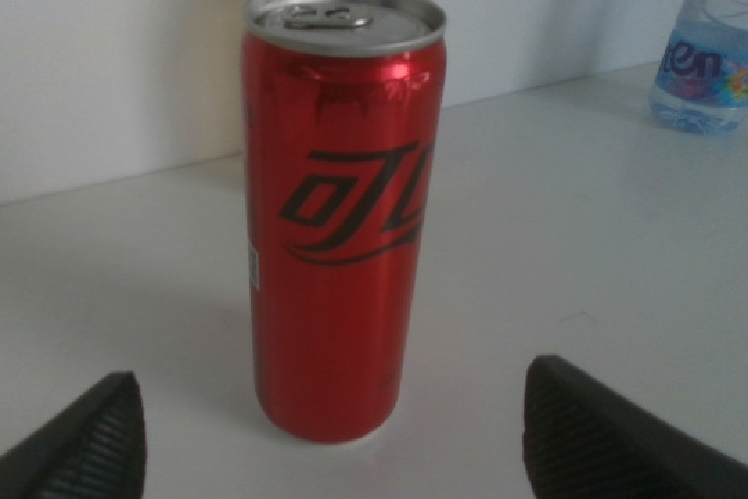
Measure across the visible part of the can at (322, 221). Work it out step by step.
True size ~ 5.5 cm
Opposite edges: (247, 221), (423, 221)
Size in the image = 423 - 247 = 176 px
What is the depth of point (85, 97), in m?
0.35
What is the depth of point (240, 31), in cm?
37.3
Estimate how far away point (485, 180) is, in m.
0.41
